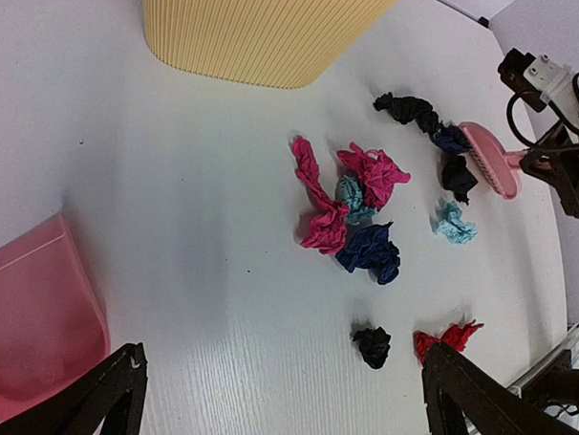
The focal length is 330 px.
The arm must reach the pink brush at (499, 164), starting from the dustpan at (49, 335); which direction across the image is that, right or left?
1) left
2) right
2)

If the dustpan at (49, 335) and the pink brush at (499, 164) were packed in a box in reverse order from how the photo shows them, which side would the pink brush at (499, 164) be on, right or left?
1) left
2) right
1)

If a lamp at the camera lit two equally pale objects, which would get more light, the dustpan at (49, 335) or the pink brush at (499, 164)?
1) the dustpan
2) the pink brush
1)

